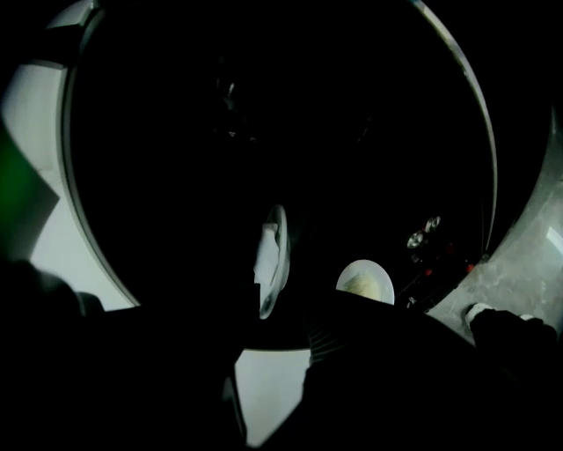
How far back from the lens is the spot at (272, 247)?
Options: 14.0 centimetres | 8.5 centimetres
14.0 centimetres

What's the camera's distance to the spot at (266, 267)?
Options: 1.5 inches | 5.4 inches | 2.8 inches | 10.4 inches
5.4 inches

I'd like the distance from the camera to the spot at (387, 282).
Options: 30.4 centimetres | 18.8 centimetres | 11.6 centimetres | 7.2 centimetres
18.8 centimetres

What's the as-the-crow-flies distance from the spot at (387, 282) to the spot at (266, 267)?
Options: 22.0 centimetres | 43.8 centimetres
22.0 centimetres

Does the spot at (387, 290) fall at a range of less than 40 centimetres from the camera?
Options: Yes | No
Yes

